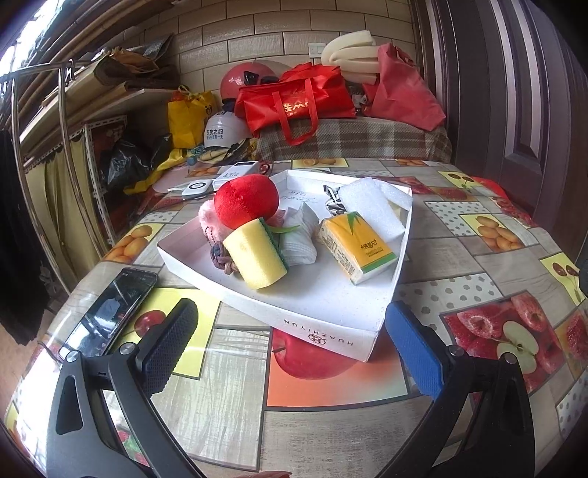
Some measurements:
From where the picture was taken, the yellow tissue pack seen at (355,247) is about 213 mm away.
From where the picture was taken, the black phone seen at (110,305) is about 190 mm away.
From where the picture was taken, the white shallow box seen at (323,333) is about 142 mm away.
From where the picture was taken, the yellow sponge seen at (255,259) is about 197 mm away.
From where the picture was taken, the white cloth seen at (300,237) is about 240 mm away.
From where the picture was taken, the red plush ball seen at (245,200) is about 199 mm away.
